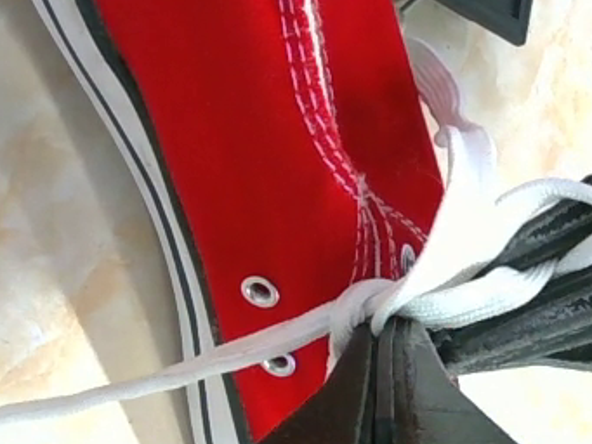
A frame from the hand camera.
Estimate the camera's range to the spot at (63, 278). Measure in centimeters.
18.3 centimeters
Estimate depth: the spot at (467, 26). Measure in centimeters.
27.6 centimeters
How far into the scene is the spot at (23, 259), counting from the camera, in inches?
6.9 inches
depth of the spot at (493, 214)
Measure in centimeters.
12.7 centimeters
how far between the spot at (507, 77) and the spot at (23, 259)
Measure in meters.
0.202 meters
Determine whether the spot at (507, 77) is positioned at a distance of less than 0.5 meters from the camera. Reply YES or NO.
YES
